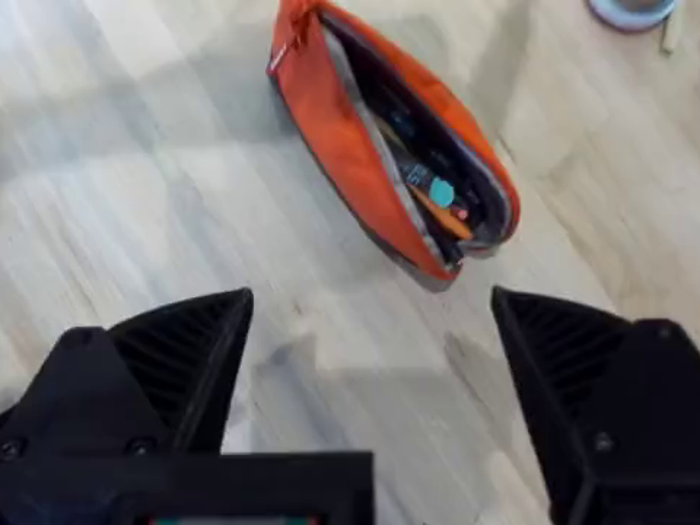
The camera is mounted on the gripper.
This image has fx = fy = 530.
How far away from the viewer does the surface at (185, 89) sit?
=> The surface at (185, 89) has a depth from the camera of 428 mm.
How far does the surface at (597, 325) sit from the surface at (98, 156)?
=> The vector from the surface at (98, 156) to the surface at (597, 325) has a length of 394 mm.
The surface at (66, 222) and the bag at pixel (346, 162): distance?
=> As the crow flies, the surface at (66, 222) to the bag at pixel (346, 162) is 224 mm.
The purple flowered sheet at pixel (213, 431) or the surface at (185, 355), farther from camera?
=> I can't find the purple flowered sheet in this picture.
